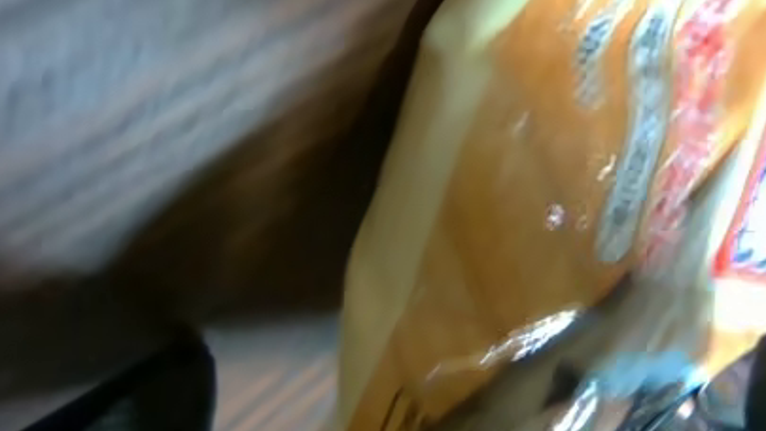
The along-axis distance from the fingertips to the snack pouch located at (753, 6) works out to 12 mm.
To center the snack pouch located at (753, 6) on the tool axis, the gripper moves 40 mm right and 53 mm up.
